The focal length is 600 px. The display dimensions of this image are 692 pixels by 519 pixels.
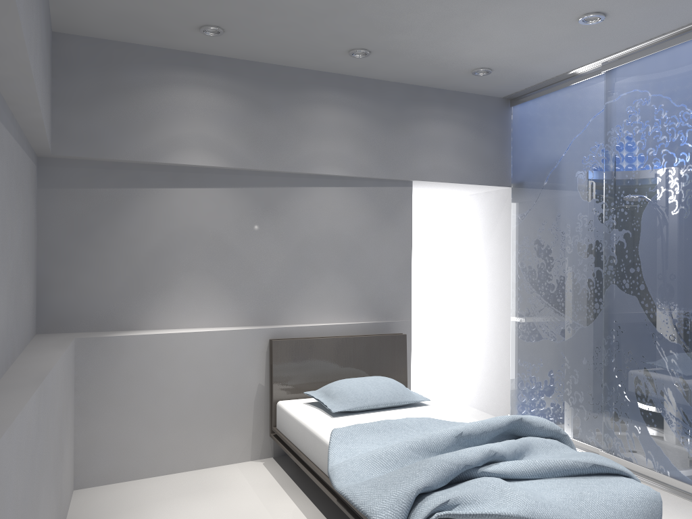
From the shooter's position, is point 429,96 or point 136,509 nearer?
point 136,509

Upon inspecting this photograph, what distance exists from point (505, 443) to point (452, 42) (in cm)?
246

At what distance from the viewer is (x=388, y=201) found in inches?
183

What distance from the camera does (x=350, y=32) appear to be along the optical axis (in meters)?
3.63

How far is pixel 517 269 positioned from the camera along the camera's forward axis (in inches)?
196

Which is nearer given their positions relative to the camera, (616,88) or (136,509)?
(136,509)

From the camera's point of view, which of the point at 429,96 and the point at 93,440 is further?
the point at 429,96

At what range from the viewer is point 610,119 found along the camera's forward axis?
406 cm

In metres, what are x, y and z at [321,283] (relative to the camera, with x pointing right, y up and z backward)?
(-0.18, -0.18, -4.43)

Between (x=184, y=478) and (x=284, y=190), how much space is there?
6.66ft

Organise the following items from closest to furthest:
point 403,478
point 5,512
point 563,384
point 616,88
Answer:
point 5,512 → point 403,478 → point 616,88 → point 563,384

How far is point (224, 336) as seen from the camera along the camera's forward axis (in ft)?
13.1

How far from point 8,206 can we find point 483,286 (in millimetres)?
4008

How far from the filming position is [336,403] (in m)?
3.70

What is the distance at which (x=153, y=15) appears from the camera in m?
3.40

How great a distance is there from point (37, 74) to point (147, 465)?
2.46 metres

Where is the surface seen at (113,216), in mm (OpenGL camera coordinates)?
(-1504, 278, -3882)

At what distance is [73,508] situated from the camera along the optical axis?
328 cm

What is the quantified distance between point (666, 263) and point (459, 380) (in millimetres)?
2583

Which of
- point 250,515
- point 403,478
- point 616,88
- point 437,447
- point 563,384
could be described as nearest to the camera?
point 403,478

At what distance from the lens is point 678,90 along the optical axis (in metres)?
3.59

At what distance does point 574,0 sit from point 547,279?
216cm

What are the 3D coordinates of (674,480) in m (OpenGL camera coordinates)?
(1.97, -1.32, -3.60)
